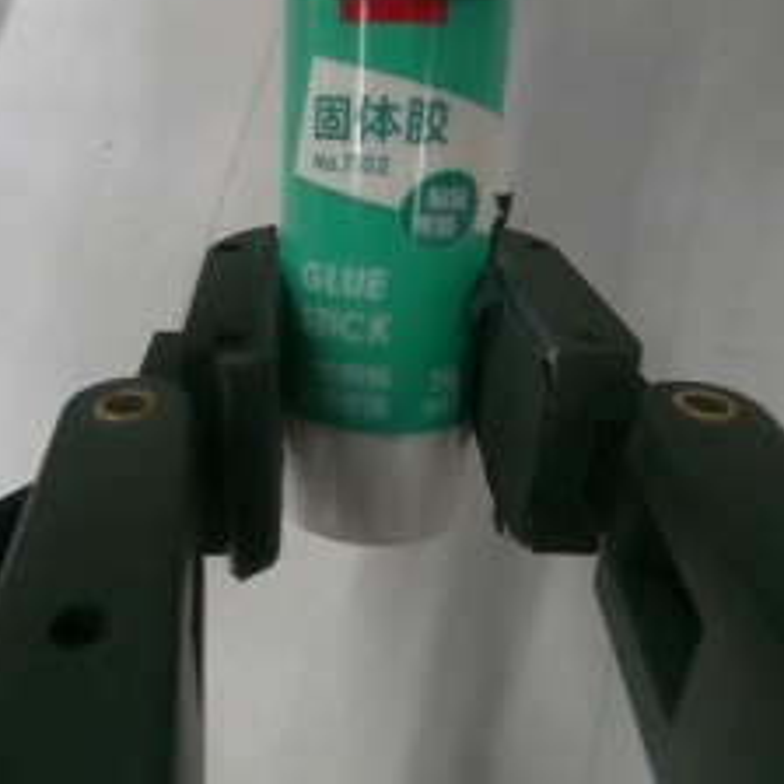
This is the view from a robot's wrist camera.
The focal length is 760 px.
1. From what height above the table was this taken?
132 mm
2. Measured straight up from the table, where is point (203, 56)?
0 mm
